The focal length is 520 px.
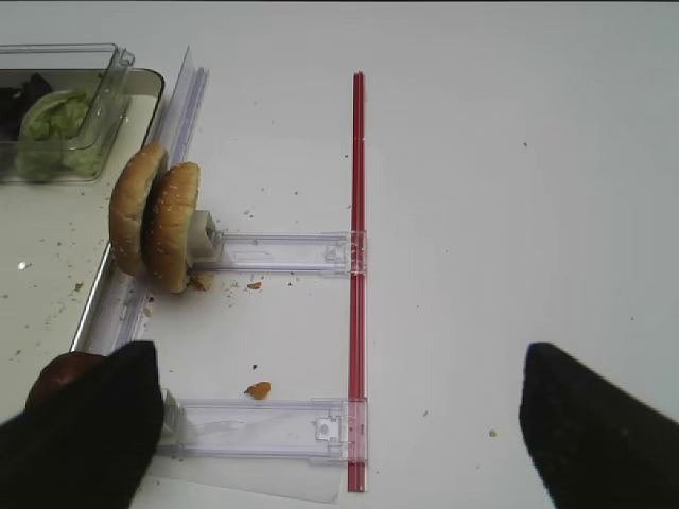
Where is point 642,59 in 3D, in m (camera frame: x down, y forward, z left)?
(-0.190, 0.555, -0.318)

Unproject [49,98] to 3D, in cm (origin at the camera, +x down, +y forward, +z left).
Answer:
(-12.7, 47.2, 26.5)

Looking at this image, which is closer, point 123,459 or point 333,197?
point 123,459

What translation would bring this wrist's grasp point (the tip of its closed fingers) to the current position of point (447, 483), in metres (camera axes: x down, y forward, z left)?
(0.113, 0.192, -0.063)

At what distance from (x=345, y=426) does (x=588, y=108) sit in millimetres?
386

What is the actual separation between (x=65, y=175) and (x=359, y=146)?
0.260 meters

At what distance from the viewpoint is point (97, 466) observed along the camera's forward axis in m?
0.092

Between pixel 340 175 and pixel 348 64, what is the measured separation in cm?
16.0

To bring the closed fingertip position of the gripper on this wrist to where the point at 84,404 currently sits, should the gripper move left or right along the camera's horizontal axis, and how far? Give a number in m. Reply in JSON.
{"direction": "left", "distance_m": 0.043}

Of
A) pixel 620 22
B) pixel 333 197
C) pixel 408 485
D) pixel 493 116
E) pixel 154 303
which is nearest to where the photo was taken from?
pixel 408 485

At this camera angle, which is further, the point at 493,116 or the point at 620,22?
the point at 620,22

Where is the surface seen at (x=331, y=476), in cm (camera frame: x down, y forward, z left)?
(14.4, 31.4, 0.7)

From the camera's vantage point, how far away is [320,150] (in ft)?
1.571

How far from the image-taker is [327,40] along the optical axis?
1.898 feet

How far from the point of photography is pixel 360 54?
56.4cm

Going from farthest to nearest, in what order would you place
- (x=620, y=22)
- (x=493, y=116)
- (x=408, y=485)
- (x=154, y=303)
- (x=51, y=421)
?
1. (x=620, y=22)
2. (x=493, y=116)
3. (x=154, y=303)
4. (x=408, y=485)
5. (x=51, y=421)

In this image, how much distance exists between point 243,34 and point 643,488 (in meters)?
0.597

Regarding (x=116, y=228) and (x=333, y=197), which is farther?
(x=333, y=197)

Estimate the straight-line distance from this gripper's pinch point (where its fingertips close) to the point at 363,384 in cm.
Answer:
23.7

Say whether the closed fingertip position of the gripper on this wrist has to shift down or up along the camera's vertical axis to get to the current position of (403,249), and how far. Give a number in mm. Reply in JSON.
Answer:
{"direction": "up", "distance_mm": 24}

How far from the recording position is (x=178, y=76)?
20.60 inches

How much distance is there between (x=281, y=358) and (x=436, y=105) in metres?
0.298

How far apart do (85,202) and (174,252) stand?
0.155 meters

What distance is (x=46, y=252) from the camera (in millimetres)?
411

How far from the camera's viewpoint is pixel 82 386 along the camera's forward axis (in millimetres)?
94

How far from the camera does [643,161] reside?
0.466 meters

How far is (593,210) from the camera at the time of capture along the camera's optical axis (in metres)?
0.434
